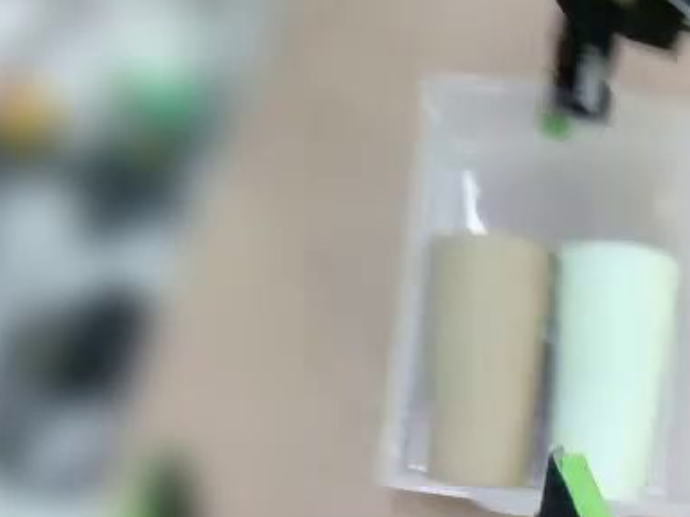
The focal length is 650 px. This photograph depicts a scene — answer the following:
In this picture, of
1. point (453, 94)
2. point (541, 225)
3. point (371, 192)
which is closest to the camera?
point (453, 94)

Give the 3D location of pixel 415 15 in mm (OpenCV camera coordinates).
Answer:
(80, -281, 717)

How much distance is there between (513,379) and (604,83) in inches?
7.53

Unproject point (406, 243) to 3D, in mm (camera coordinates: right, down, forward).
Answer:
(52, -13, 553)

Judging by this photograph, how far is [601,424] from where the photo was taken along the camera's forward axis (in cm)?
36.8

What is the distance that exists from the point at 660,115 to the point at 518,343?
0.679 ft

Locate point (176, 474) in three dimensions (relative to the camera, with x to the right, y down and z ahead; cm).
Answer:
(-12.8, 16.3, 46.8)

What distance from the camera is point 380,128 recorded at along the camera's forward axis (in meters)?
0.628

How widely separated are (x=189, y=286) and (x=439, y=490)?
27.8 centimetres

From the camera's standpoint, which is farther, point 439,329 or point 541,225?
point 541,225

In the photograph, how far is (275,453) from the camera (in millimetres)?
469

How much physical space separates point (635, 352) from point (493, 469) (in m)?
0.118

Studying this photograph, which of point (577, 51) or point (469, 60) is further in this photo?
point (469, 60)

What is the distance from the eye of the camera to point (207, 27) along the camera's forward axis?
0.986 meters

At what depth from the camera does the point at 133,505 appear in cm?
45.8

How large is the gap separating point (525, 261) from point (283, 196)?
27.2 cm

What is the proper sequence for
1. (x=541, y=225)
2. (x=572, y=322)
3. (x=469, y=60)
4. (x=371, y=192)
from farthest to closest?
1. (x=469, y=60)
2. (x=371, y=192)
3. (x=541, y=225)
4. (x=572, y=322)

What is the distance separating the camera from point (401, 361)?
0.486m

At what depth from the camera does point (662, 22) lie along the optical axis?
12.62 inches

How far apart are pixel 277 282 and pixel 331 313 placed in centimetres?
5.6

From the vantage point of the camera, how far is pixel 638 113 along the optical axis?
1.460 feet

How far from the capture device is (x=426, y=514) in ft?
1.407
